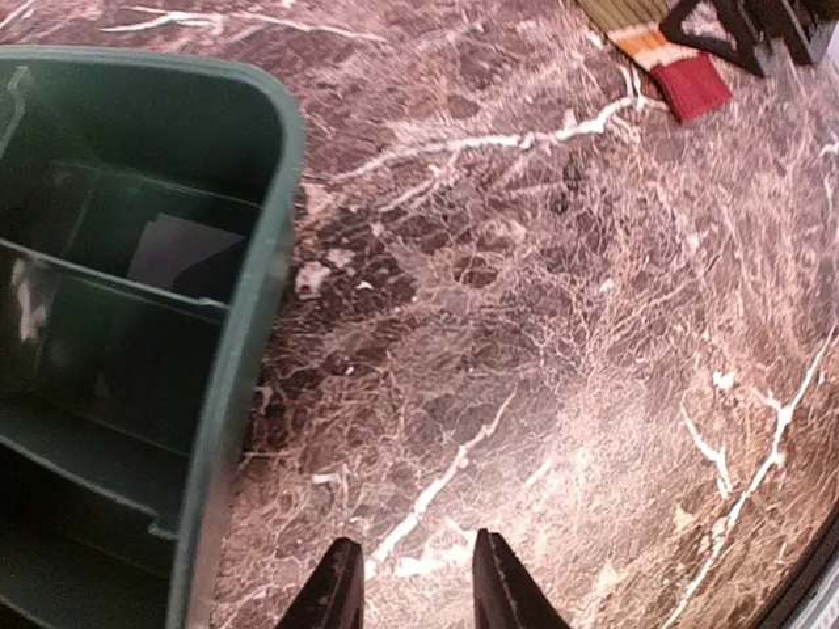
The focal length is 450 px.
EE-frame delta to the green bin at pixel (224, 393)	43 millimetres to the left, 33 millimetres up and 15 millimetres forward.
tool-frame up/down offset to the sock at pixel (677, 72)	139 millimetres up.
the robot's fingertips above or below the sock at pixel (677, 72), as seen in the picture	Below.
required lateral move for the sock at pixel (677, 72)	Right.
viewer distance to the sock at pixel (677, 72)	225 millimetres.
